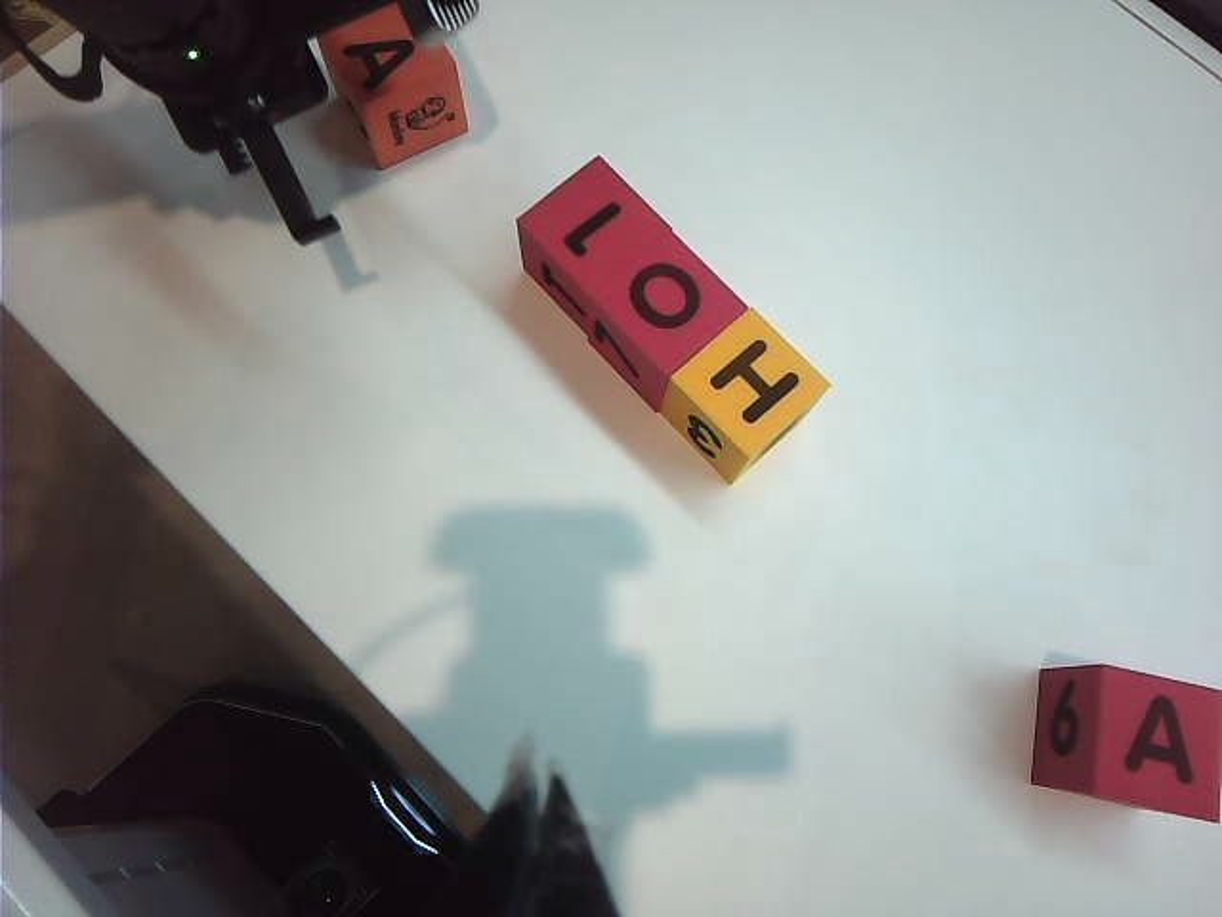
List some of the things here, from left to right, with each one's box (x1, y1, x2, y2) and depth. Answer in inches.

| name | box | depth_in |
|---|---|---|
| red letter block | [517, 159, 745, 411] | 14.3 |
| yellow letter block | [663, 309, 831, 481] | 13.9 |
| red letter block | [1031, 665, 1222, 821] | 13.4 |

